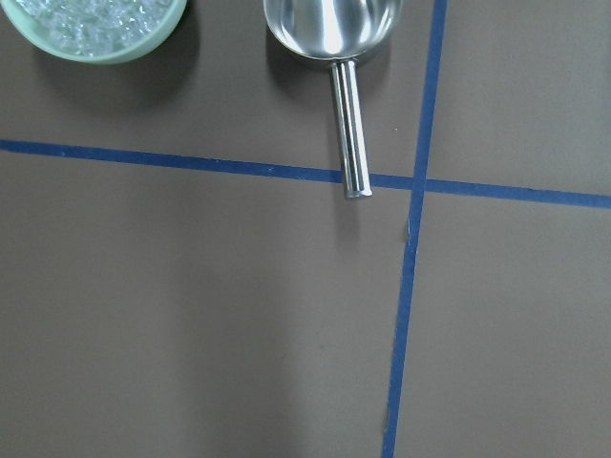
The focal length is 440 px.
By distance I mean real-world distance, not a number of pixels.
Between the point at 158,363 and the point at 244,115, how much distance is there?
214mm

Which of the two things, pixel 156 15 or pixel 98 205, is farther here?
pixel 98 205

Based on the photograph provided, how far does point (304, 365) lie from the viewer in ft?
1.18

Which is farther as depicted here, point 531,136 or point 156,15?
point 531,136

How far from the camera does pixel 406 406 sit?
357 mm

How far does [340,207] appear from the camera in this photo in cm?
35.2

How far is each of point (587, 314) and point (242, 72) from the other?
334mm

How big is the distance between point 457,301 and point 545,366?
87 mm

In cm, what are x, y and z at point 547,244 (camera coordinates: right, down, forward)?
(18.9, 1.4, 34.7)

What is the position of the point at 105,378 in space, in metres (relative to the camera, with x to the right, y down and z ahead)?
(-0.167, 0.125, 0.366)

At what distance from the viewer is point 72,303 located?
364 millimetres

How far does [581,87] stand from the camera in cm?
34.0

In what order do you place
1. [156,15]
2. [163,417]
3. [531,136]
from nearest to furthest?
[156,15] → [531,136] → [163,417]

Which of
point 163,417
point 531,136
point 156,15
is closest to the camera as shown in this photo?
point 156,15

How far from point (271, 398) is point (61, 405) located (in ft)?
0.58

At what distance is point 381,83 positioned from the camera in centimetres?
34.6

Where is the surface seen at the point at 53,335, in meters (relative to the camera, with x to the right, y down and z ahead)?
(-0.210, 0.090, 0.366)

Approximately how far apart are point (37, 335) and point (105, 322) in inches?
2.33

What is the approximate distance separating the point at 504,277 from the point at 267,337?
0.20 m

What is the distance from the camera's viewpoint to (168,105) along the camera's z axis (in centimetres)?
35.4

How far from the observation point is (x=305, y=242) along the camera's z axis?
13.96 inches

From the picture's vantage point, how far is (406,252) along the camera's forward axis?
352mm
